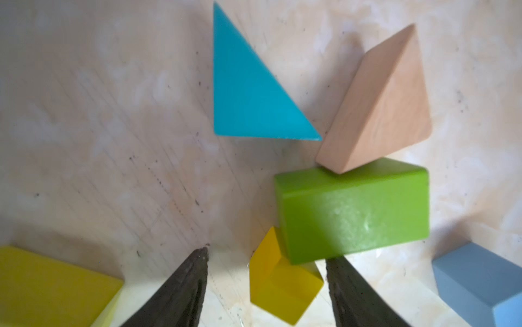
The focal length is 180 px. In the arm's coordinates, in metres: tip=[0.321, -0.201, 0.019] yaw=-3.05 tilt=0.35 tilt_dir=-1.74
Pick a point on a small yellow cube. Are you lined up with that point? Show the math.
Small yellow cube: at (282, 282)
Where the gripper would land: (263, 259)
Error right in the picture ≈ 0.006 m
Error up in the picture ≈ 0.002 m
Picture right, in the arm's axes = (cos(yaw), sin(yaw)) = (cos(-3.05), sin(-3.05)) = (-0.996, -0.091)
Picture up, in the arm's axes = (-sin(yaw), cos(yaw)) = (0.091, -0.996)
Move = error right · picture right + error up · picture up = 0.006 · (-0.996, -0.091) + 0.002 · (0.091, -0.996) = (-0.006, -0.003) m
New position = tip + move = (0.321, -0.201) + (-0.006, -0.003) = (0.315, -0.204) m
Length of the move = √((-0.006)² + (-0.003)²) = 0.007 m
Lined up (within 0.02 m)? 0.007 < 0.02, so yes
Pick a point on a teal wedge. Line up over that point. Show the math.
Teal wedge: at (249, 93)
Where the gripper would land: (263, 259)
Error right in the picture ≈ -0.007 m
Error up in the picture ≈ 0.074 m
Picture right, in the arm's axes = (cos(yaw), sin(yaw)) = (cos(-3.05), sin(-3.05)) = (-0.996, -0.091)
Picture up, in the arm's axes = (-sin(yaw), cos(yaw)) = (0.091, -0.996)
Move = error right · picture right + error up · picture up = -0.007 · (-0.996, -0.091) + 0.074 · (0.091, -0.996) = (0.014, -0.073) m
New position = tip + move = (0.321, -0.201) + (0.014, -0.073) = (0.335, -0.274) m
Length of the move = √(0.014² + (-0.073)²) = 0.074 m
Lined up to begin with (within 0.02 m)? 0.074 ≥ 0.02, so no
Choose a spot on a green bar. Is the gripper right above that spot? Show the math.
Green bar: at (353, 209)
Where the gripper would land: (263, 259)
Error right in the picture ≈ 0.033 m
Error up in the picture ≈ 0.034 m
Picture right, in the arm's axes = (cos(yaw), sin(yaw)) = (cos(-3.05), sin(-3.05)) = (-0.996, -0.091)
Picture up, in the arm's axes = (-sin(yaw), cos(yaw)) = (0.091, -0.996)
Move = error right · picture right + error up · picture up = 0.033 · (-0.996, -0.091) + 0.034 · (0.091, -0.996) = (-0.030, -0.037) m
New position = tip + move = (0.321, -0.201) + (-0.030, -0.037) = (0.291, -0.238) m
Length of the move = √((-0.030)² + (-0.037)²) = 0.048 m
Lined up (within 0.02 m)? 0.048 ≥ 0.02, so no
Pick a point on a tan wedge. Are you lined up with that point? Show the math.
Tan wedge: at (378, 107)
Where the gripper would land: (263, 259)
Error right in the picture ≈ 0.041 m
Error up in the picture ≈ 0.070 m
Picture right, in the arm's axes = (cos(yaw), sin(yaw)) = (cos(-3.05), sin(-3.05)) = (-0.996, -0.091)
Picture up, in the arm's axes = (-sin(yaw), cos(yaw)) = (0.091, -0.996)
Move = error right · picture right + error up · picture up = 0.041 · (-0.996, -0.091) + 0.070 · (0.091, -0.996) = (-0.034, -0.073) m
New position = tip + move = (0.321, -0.201) + (-0.034, -0.073) = (0.287, -0.274) m
Length of the move = √((-0.034)² + (-0.073)²) = 0.081 m
Lined up (within 0.02 m)? 0.081 ≥ 0.02, so no
